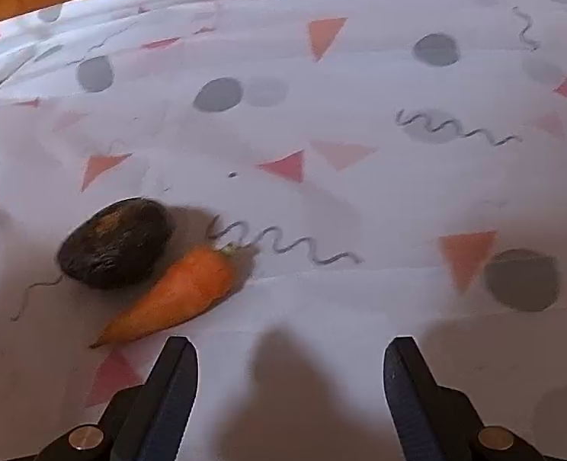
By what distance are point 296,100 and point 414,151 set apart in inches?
3.08

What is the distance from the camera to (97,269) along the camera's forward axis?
16.3cm

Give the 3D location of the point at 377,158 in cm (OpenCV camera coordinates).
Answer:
(4.4, -3.3, 21.5)

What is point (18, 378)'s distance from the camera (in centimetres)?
15.1

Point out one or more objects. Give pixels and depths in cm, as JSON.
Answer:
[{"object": "dark fruit", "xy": [117, 252], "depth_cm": 16.2}, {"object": "carrot", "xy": [173, 295], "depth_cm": 15.9}]

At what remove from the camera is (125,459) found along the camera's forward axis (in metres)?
0.072

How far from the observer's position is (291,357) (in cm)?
14.8

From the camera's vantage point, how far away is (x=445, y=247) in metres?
0.172

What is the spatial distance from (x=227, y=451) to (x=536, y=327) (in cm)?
10.9

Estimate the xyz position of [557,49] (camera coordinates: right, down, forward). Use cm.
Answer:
(17.8, -11.6, 25.0)

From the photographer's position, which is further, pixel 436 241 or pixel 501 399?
pixel 436 241

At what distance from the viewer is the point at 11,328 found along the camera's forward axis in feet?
0.551

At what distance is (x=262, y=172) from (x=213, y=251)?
0.065 metres

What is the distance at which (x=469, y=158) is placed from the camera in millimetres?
207

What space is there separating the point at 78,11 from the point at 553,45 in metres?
0.406

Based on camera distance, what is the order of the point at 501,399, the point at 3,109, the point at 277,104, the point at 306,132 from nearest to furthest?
the point at 501,399 → the point at 306,132 → the point at 277,104 → the point at 3,109

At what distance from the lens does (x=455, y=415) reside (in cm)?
8.4

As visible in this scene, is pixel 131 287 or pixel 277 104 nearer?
pixel 131 287
